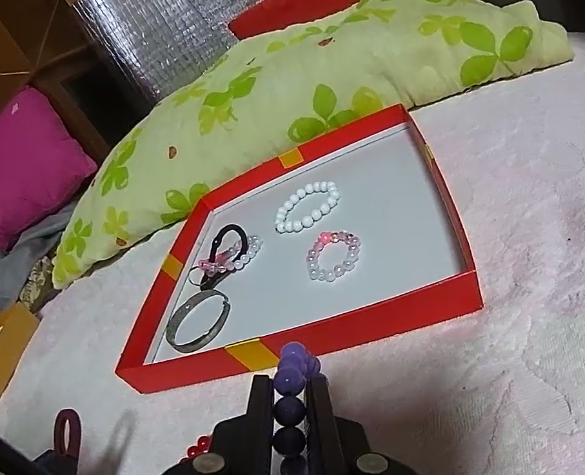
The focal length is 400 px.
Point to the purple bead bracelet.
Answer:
[294, 389]

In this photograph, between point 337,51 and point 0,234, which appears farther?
point 0,234

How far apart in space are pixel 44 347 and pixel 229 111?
43.5cm

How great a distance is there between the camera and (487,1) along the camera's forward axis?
76.9 cm

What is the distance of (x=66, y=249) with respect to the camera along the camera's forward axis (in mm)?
646

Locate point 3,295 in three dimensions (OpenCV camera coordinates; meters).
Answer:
(-0.636, 0.109, 0.697)

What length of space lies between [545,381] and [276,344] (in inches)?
5.87

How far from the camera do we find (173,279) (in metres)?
0.386

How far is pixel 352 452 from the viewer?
78 millimetres

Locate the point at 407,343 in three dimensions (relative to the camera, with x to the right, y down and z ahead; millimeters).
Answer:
(63, 57, 205)

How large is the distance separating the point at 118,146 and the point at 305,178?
1.353 feet

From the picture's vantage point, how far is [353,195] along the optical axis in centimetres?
34.9

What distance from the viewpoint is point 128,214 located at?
0.570 meters

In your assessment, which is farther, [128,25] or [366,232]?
[128,25]

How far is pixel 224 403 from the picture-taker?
239 millimetres

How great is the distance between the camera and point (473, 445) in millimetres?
142

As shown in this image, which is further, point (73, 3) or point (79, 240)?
point (73, 3)

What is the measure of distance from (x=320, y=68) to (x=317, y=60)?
0.013 meters
